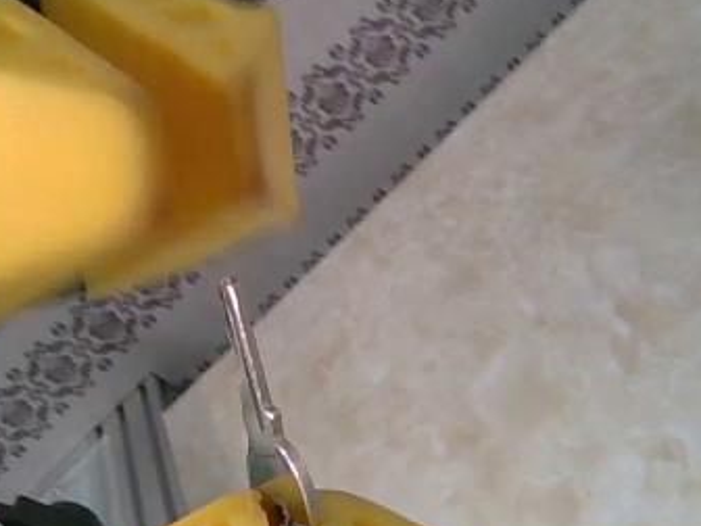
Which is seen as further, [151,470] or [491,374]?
[151,470]

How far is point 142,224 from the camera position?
0.086 m

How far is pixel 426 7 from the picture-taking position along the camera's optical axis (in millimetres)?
746

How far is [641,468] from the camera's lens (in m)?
0.402

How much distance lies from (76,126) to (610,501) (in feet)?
1.226

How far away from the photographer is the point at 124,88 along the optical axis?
0.274ft

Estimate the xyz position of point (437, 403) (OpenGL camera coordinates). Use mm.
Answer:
(52, -86, -515)

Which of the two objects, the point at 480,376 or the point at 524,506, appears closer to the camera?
the point at 524,506

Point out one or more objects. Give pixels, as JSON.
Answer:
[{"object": "small silvery metal key", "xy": [251, 380]}]

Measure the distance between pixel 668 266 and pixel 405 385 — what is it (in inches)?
6.93

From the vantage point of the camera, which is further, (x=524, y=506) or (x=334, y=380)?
(x=334, y=380)

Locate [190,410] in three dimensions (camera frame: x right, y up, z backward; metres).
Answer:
(-0.136, -0.125, -0.694)

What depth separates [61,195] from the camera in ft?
0.274

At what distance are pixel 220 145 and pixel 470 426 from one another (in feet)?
1.352

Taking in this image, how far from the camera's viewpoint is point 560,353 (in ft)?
1.568

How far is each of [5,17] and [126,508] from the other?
62.3 cm

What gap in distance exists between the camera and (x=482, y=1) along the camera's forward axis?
762 mm

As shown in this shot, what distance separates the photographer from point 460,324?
547 millimetres
